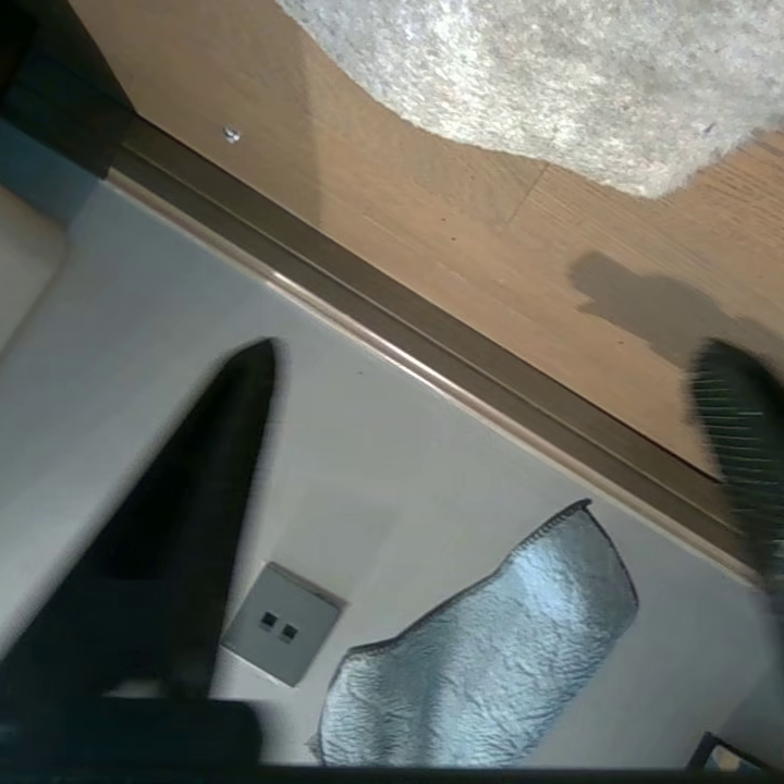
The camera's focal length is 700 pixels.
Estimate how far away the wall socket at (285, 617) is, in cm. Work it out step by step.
Real span ≈ 8.8 cm
Endpoints: (257, 665), (305, 585)
Apparent span = √((305 − 257)² + (665 − 585)²) = 93 px
Distance = focal length × real span / apparent span = 700 × 8.8 / 93 = 66.2 cm
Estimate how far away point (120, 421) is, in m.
0.67
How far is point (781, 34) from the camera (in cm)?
18.6
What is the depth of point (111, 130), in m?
0.67
